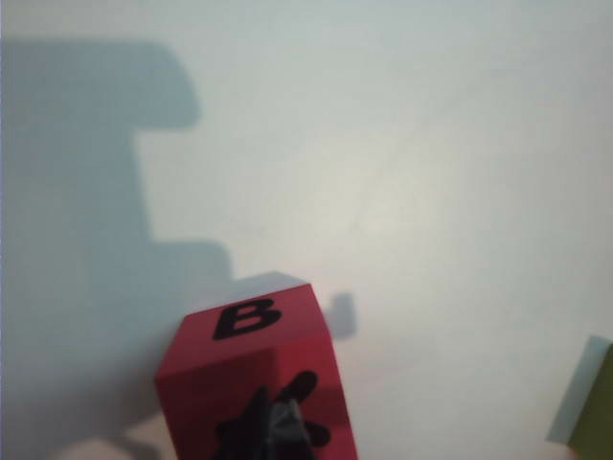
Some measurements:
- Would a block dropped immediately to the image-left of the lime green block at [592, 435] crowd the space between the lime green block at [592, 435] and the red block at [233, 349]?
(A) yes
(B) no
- (A)
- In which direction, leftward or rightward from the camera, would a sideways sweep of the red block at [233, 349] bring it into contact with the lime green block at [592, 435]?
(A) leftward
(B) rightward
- (B)
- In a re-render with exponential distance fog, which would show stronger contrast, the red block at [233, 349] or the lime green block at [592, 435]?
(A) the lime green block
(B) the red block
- (B)
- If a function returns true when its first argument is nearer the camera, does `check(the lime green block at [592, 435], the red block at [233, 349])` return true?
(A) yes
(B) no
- (B)
